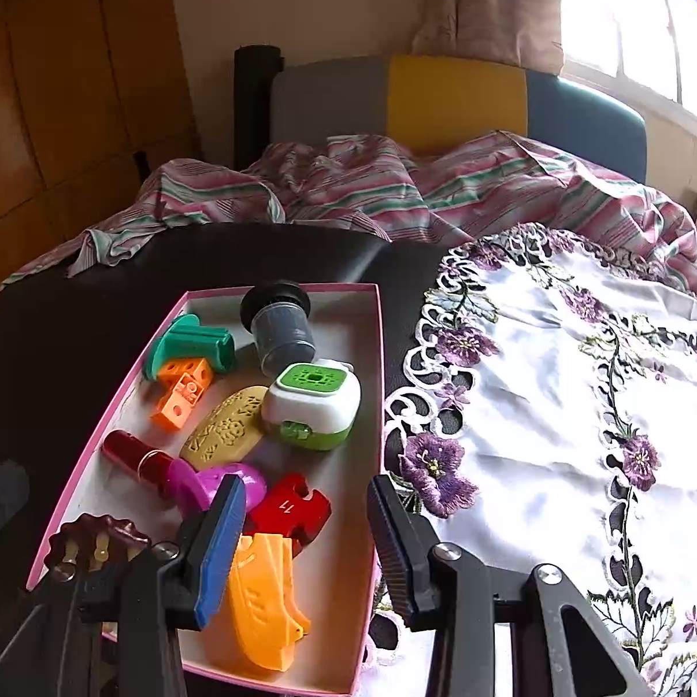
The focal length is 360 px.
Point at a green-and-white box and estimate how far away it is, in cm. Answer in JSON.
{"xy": [313, 400], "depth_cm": 18.7}
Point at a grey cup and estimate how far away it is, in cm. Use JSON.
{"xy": [282, 327], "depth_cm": 25.0}
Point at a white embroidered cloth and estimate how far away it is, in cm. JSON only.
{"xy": [601, 417], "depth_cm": 21.6}
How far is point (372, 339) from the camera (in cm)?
28.5
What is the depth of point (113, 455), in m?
0.210
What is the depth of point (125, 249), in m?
0.528
